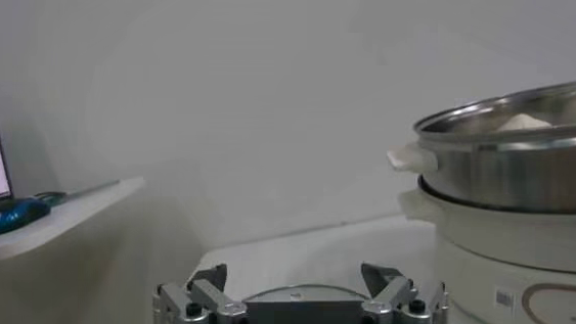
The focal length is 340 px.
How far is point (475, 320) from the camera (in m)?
0.380
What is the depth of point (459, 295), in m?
0.387
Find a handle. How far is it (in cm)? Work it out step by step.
Pixel: (411, 158)
Endpoints: (388, 158), (436, 158)
Apparent size = 436 - 388 = 48 px
Physical size ~ 5.6 cm
Distance from the camera = focal length * physical size / apparent size = 340 * 5.6 / 48 = 39.7 cm
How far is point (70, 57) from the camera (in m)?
0.717
